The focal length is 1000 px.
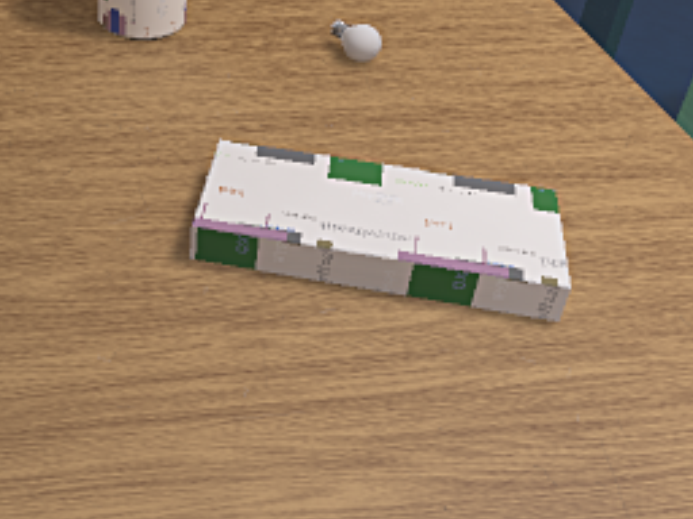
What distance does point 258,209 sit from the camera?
0.54 m

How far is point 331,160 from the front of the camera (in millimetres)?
582

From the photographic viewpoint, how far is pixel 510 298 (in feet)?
1.75

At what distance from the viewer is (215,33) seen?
0.73 m

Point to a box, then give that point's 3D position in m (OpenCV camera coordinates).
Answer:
(383, 228), at (0.018, -0.017, 0.541)

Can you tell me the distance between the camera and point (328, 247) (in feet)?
1.71

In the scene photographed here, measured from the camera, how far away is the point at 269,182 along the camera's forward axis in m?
0.56

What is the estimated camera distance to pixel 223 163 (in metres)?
0.56

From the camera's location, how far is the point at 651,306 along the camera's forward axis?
562mm
